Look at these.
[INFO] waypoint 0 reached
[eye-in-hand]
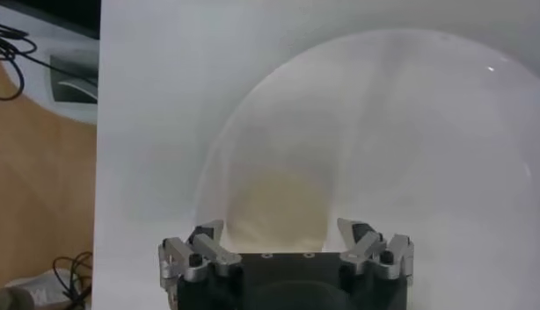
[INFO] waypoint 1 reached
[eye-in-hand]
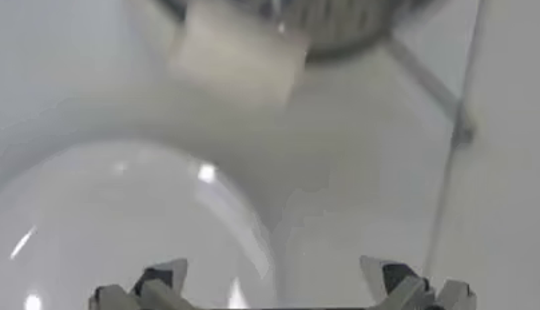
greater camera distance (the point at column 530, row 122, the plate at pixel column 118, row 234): The point at column 530, row 122
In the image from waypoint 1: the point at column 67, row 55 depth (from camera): 44.9 cm
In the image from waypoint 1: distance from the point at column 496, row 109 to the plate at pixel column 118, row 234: 49.2 cm
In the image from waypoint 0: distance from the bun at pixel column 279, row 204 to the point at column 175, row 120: 11.4 cm
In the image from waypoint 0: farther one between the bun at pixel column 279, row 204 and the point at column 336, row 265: The bun at pixel column 279, row 204
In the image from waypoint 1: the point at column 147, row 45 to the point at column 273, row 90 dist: 22.5 cm
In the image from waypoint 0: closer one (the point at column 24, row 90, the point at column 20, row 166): The point at column 24, row 90
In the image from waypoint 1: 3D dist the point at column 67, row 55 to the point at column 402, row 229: 42.5 cm
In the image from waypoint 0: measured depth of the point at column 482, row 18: 23.6 cm
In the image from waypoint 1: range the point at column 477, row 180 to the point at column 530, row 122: 11.5 cm
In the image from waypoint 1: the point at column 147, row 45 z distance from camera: 47.2 cm
